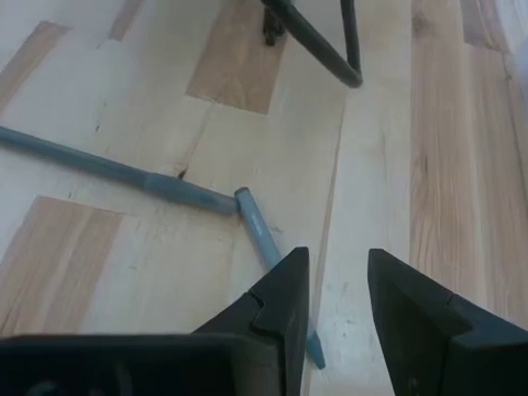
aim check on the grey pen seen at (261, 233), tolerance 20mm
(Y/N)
N

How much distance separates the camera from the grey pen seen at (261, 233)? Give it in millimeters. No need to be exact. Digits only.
168

